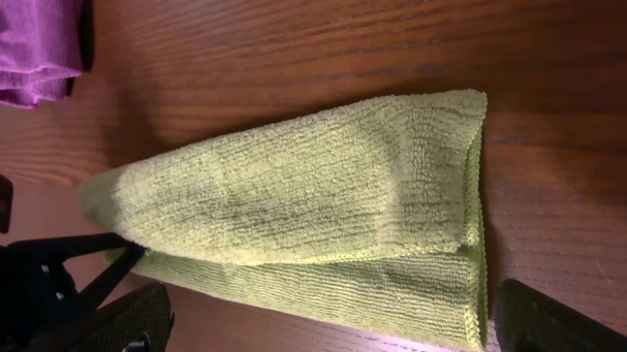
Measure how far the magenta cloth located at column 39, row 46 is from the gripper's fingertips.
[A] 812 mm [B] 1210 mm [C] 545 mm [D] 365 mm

[D]

